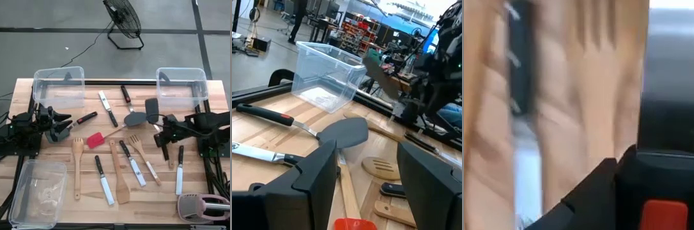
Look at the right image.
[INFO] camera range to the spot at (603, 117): 0.236 m.
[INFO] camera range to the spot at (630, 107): 0.233 m.
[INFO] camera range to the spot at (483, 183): 0.312 m.
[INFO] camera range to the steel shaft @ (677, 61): 0.085 m.
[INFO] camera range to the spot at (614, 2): 0.229 m.
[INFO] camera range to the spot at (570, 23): 0.250 m.
